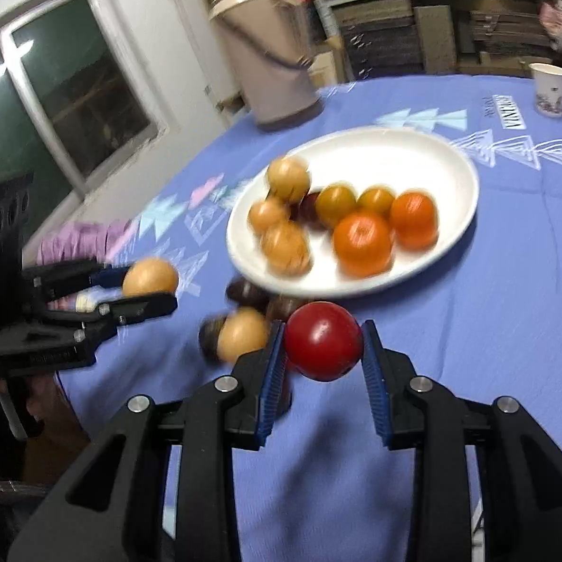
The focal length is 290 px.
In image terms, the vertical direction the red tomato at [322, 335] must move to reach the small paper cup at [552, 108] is up.
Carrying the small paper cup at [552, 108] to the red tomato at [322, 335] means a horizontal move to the left in the frame.
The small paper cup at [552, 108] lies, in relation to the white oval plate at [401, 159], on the right side of it in the image.
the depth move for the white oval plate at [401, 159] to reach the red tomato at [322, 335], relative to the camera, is closer
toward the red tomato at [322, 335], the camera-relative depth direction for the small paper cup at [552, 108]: closer
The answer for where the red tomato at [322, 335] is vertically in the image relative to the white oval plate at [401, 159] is down.
